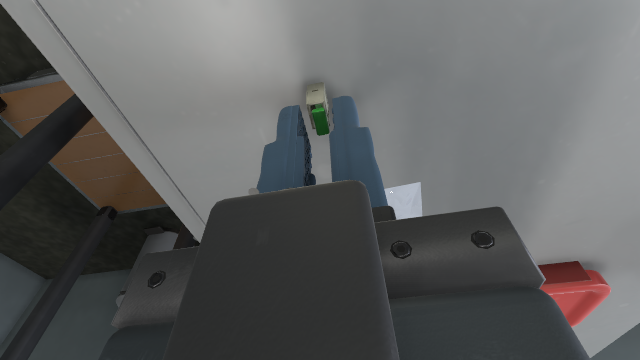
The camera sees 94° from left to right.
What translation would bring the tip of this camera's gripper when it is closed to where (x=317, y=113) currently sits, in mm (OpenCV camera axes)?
(-2, -4, -6)

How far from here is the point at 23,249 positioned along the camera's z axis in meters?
1.669

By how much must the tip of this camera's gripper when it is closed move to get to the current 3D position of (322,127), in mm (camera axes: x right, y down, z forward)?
(1, 2, 0)

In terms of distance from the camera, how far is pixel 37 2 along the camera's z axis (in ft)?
0.469

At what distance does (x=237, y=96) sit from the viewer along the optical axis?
17.5cm

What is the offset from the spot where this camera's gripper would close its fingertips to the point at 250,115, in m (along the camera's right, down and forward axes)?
(-0.043, -0.011, 0.029)

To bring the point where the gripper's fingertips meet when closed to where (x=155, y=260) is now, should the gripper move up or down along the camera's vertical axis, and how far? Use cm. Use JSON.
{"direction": "down", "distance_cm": 5.1}

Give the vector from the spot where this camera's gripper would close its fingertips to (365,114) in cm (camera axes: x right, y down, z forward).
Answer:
(2.8, -1.2, 2.9)

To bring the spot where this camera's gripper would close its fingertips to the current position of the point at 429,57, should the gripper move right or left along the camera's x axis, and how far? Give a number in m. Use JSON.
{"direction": "right", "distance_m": 0.059}

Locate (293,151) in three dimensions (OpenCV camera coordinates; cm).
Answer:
(-1.1, -1.1, 12.0)

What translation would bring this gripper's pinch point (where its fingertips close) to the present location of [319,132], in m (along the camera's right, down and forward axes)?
(-0.001, 0.004, 0.002)

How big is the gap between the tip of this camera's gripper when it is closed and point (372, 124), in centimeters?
4.8

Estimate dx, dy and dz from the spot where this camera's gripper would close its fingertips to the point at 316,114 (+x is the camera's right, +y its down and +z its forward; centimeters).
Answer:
(-0.2, -0.4, -0.6)

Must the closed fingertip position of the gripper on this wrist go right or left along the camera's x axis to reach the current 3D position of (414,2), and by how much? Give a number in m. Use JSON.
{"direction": "right", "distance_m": 0.045}

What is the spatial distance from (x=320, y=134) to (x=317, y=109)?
0.014 meters

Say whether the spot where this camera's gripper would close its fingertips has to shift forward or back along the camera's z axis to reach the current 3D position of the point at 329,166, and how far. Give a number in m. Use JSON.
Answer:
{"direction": "forward", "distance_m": 0.058}

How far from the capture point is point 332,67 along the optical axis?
16.4 cm

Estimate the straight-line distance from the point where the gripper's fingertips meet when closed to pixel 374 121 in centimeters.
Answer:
4.8
